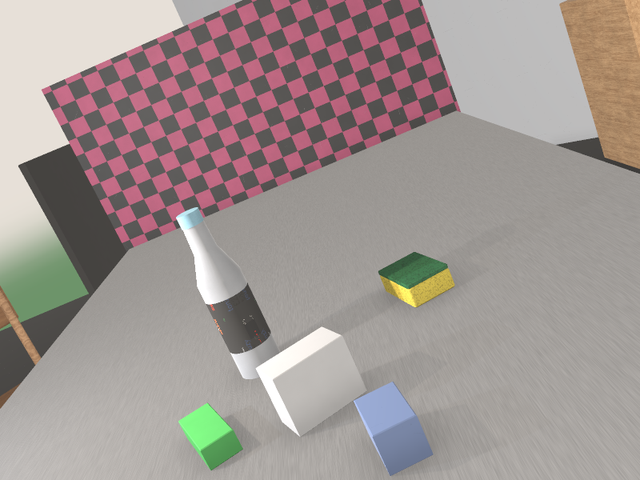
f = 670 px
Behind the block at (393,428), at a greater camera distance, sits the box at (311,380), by 126 mm.
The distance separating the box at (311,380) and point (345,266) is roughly 457 mm.
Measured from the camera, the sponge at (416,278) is 868 mm away.
